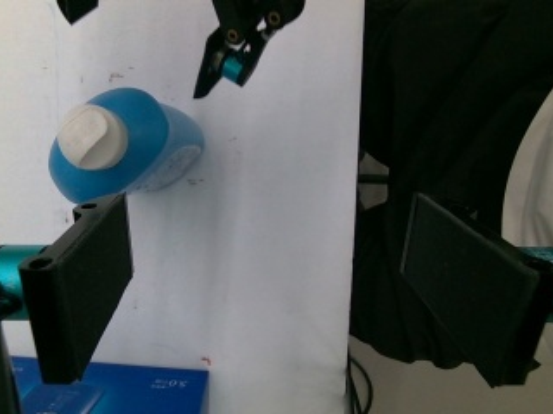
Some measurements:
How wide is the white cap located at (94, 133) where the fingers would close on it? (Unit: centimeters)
3.3 cm
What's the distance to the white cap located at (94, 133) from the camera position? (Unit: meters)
0.184 m
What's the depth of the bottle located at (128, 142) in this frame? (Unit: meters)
0.201 m
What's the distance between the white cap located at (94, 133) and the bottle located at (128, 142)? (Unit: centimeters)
2.1 cm
